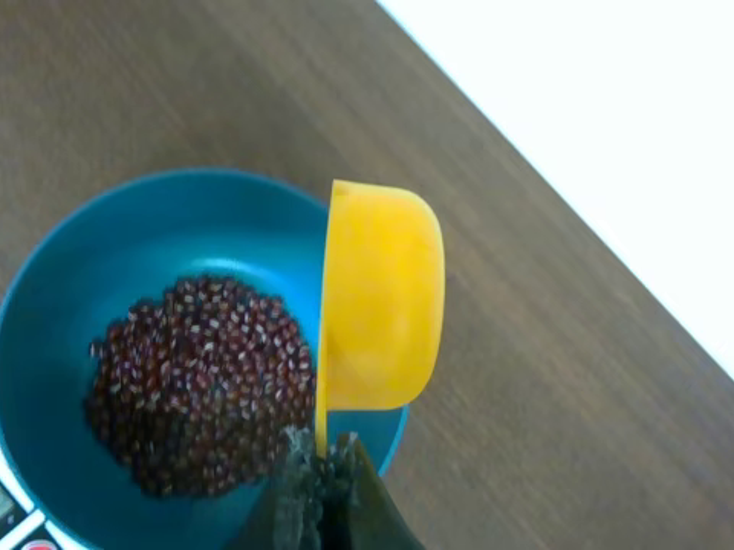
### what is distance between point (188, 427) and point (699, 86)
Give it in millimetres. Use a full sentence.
The direct distance between point (188, 427) and point (699, 86) works out to 380 millimetres.

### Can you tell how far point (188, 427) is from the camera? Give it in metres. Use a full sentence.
The distance between the lens and point (188, 427) is 0.240 metres.

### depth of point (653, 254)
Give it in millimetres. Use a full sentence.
From the viewpoint of this photo, point (653, 254) is 430 millimetres away.

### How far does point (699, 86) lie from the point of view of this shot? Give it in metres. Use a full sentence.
Along the camera's viewing axis, point (699, 86) is 0.341 metres out.

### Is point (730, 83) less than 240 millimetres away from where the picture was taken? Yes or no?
no

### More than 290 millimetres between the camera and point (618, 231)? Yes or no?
yes

